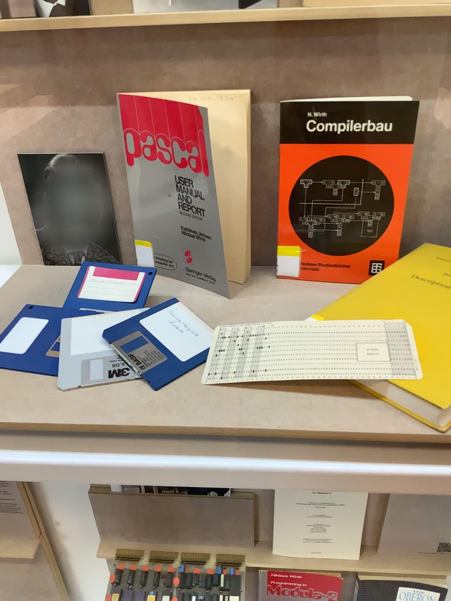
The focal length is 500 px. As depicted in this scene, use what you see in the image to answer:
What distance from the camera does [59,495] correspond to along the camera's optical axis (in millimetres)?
1031

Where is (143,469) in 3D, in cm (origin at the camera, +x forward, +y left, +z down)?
(45, 7, 16)

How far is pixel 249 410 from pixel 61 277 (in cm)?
35

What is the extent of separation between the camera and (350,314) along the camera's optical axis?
50 centimetres

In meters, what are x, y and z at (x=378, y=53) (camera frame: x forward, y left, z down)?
(0.53, -0.16, -0.25)

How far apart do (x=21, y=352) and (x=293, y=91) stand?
40cm

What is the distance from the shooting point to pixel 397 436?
0.39 m

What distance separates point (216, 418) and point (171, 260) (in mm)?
256

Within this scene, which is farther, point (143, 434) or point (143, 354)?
point (143, 354)

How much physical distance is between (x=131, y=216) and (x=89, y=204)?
0.06 meters

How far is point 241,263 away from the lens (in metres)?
0.62

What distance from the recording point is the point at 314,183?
583mm

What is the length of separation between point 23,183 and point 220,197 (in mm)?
259

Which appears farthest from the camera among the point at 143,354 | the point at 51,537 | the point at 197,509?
the point at 51,537

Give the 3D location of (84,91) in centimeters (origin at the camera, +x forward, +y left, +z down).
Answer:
(56, 16, -23)

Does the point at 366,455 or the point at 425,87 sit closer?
the point at 366,455

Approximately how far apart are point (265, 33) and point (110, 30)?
6.4 inches

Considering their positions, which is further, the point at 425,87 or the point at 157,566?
the point at 157,566

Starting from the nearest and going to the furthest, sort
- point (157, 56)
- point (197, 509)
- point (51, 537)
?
point (157, 56), point (197, 509), point (51, 537)

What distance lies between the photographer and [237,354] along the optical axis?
0.48 metres

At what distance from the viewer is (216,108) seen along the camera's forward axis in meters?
0.52

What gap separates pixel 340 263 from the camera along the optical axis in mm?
612

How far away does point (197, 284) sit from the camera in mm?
610
